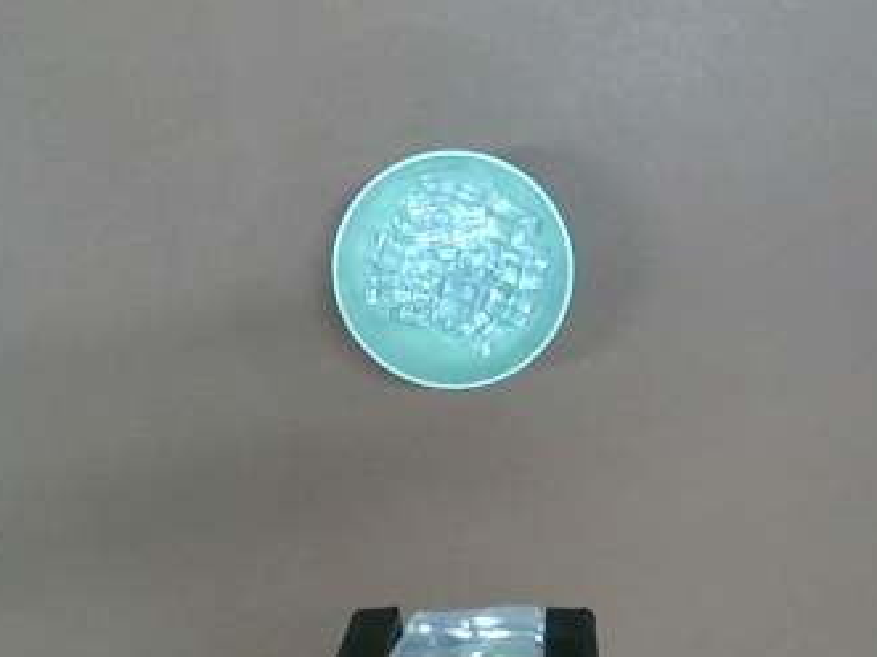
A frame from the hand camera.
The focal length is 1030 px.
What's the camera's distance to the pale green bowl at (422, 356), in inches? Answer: 23.5
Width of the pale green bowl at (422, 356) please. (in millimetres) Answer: 134
